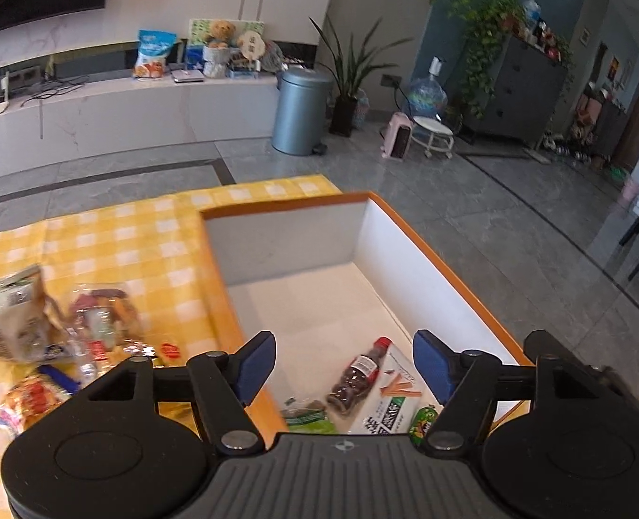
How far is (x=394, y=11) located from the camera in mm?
1692

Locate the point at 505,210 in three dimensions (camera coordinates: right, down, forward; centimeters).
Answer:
(94.3, -25.1, 160.3)

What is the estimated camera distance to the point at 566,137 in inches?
127.46

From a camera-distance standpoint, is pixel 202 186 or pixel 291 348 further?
pixel 202 186

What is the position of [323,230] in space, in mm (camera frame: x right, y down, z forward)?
(4, -33, 405)

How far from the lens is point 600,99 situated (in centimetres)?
306.6

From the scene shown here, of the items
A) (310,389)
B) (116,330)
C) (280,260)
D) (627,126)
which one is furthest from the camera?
(627,126)

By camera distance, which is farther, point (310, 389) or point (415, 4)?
point (415, 4)

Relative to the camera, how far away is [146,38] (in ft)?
4.07

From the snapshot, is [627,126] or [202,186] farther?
[627,126]

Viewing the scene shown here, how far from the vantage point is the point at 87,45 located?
1.12 metres

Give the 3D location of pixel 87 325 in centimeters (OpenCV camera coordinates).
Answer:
(-20.7, 5.8, 25.9)

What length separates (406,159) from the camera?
1.80 meters

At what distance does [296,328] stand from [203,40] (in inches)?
62.25

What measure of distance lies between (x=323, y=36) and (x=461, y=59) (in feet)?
3.63

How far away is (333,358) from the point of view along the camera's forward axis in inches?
13.83

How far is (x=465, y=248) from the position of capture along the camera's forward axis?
1258 millimetres

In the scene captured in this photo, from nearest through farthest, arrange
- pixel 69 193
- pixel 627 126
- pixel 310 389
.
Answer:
pixel 310 389 → pixel 69 193 → pixel 627 126

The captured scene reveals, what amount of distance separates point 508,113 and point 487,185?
1.03 metres

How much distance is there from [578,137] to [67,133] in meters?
4.85

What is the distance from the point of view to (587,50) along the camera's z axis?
2563 mm

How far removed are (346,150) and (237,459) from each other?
1776 mm

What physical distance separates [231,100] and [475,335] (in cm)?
150.8
